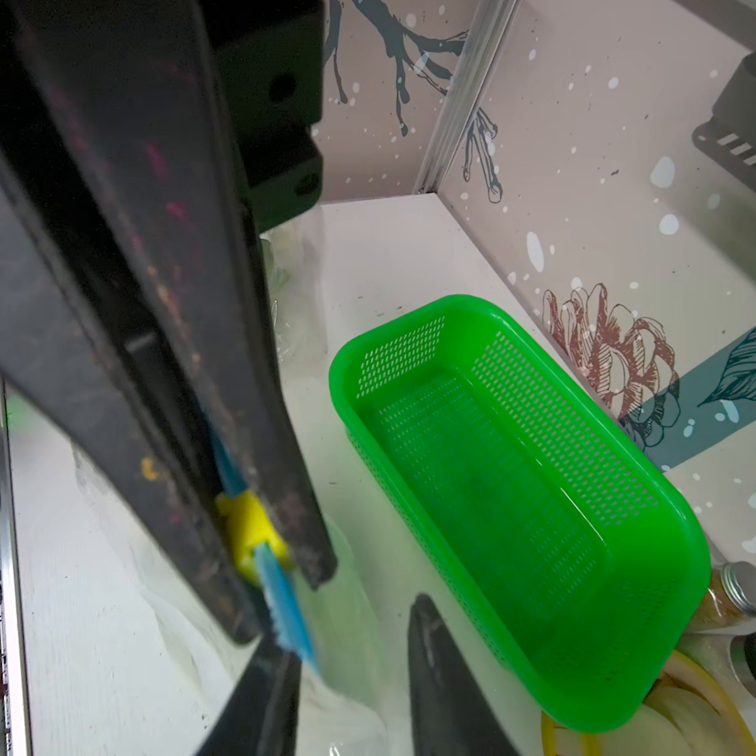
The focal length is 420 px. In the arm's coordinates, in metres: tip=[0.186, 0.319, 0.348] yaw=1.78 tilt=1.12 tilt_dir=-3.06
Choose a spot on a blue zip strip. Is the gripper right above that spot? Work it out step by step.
Blue zip strip: pixel (288, 615)
Where the gripper would land: (252, 683)
Gap right in the picture ≈ -0.018 m, after correcting for the viewing angle (in raw pixels, the point is right of the landing spot)
Gap up in the picture ≈ -0.005 m, after correcting for the viewing angle (in raw pixels, the point is above the landing spot)
Picture right, in the arm's axes = (cos(yaw), sin(yaw)) = (cos(1.78), sin(1.78)) = (-0.208, 0.978)
Picture up, in the arm's axes = (-sin(yaw), cos(yaw)) = (-0.978, -0.208)
Move = gap right × picture right + gap up × picture up = -0.018 × (-0.208, 0.978) + (-0.005) × (-0.978, -0.208) = (0.009, -0.017) m
Target = tip + move = (0.186, 0.319) + (0.009, -0.017) = (0.195, 0.302) m
Length of the move = √(0.009² + (-0.017)²) = 0.019 m
Lined up (within 0.02 m)? 0.019 < 0.02, so yes
